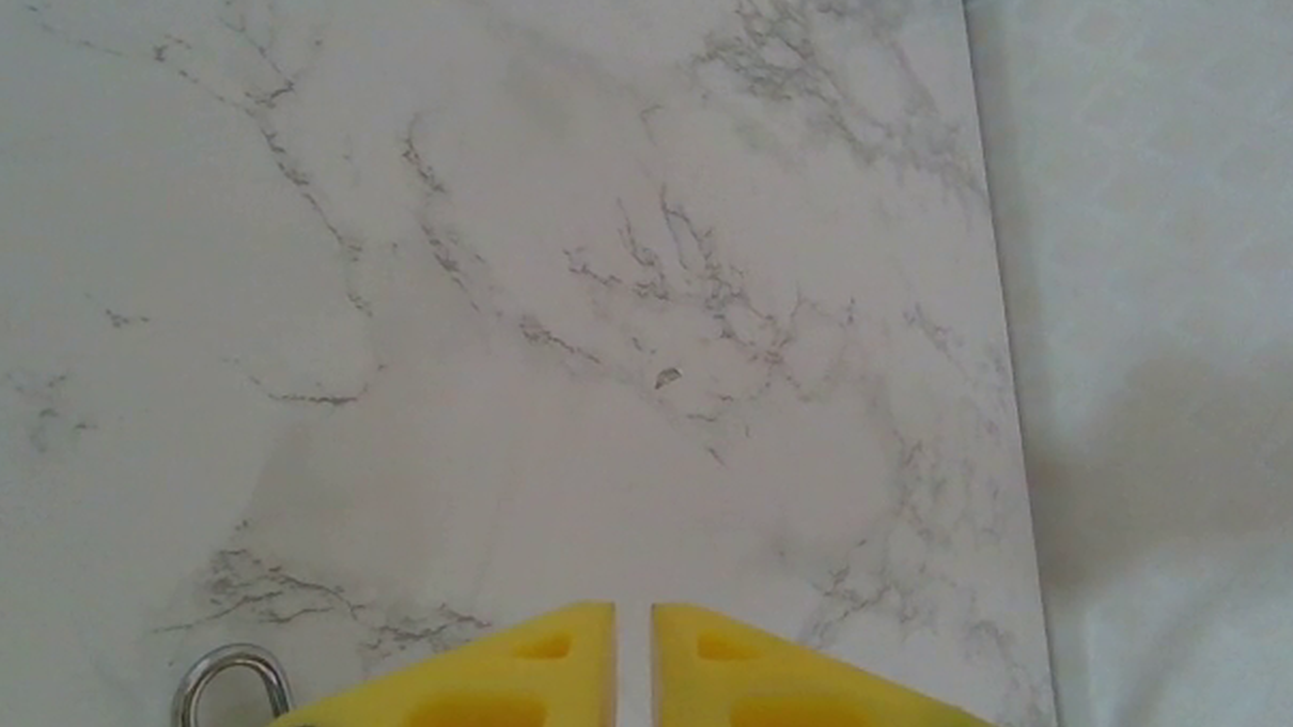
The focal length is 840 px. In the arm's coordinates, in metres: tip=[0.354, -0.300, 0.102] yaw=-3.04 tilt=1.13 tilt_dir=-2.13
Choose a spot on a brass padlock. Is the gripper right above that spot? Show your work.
Brass padlock: pixel (240, 655)
Spot straight below the gripper: (237, 631)
Gap right in the image ≈ 0.000 m
Gap up in the image ≈ -0.004 m
Image right, in the arm's axes = (cos(yaw), sin(yaw)) = (cos(-3.04), sin(-3.04)) = (-0.995, -0.101)
Image up, in the arm's axes = (-sin(yaw), cos(yaw)) = (0.101, -0.995)
Move = gap right × image right + gap up × image up = 0.000 × (-0.995, -0.101) + (-0.004) × (0.101, -0.995) = (0.000, 0.004) m
Goal = tip + move = (0.354, -0.300) + (0.000, 0.004) = (0.354, -0.296) m
Length of the move = √(0.000² + 0.004²) = 0.004 m
Lined up (within 0.02 m)? 0.004 < 0.02, so yes
